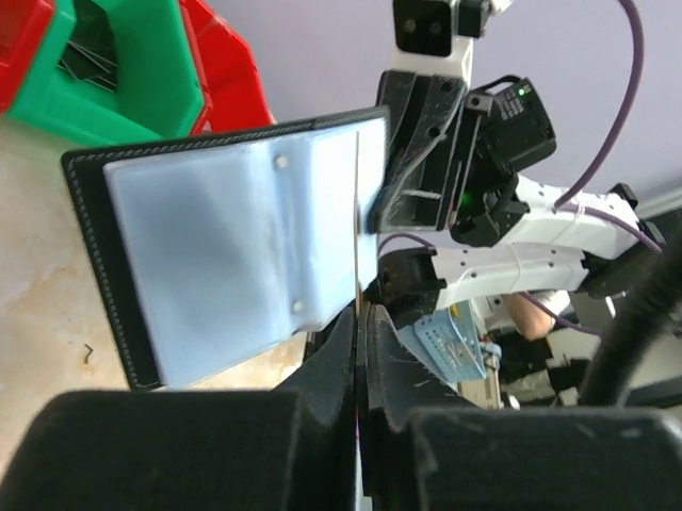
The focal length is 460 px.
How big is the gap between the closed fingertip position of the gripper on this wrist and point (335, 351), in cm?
4.7

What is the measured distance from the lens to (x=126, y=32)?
15.99 inches

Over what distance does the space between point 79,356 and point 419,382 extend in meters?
0.268

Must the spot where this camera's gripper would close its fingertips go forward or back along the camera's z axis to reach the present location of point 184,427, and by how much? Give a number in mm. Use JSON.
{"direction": "back", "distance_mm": 115}

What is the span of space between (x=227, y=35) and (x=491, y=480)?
0.528 meters

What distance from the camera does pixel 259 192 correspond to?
7.65 inches

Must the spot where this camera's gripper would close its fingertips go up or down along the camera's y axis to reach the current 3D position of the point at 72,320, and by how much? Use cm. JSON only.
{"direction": "down", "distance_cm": 2.1}

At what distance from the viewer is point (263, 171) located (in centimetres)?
19.3

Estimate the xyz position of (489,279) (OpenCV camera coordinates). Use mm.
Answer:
(178, 29, 543)

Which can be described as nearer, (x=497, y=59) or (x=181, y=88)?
(x=181, y=88)

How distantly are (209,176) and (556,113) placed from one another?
721mm

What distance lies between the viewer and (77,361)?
0.931 feet

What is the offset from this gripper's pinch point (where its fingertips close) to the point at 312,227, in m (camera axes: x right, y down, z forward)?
(-0.021, -0.032, 0.063)

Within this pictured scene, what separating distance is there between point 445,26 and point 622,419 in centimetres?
30.1

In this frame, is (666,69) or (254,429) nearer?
(254,429)

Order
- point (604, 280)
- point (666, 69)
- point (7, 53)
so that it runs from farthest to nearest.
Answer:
1. point (666, 69)
2. point (604, 280)
3. point (7, 53)

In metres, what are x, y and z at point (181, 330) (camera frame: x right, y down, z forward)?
(-0.065, 0.031, 0.192)

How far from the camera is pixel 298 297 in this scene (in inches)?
8.68

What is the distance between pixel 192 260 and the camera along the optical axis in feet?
0.615

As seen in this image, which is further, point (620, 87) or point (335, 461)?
point (620, 87)

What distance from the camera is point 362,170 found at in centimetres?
23.6

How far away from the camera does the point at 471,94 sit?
0.996 ft

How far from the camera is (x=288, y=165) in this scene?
0.198 meters

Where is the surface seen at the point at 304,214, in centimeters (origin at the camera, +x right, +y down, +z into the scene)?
(-1.6, -1.8, 20.7)

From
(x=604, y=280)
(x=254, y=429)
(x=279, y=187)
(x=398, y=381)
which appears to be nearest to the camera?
(x=254, y=429)

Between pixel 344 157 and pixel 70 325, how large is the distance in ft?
0.661

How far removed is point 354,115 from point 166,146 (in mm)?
91
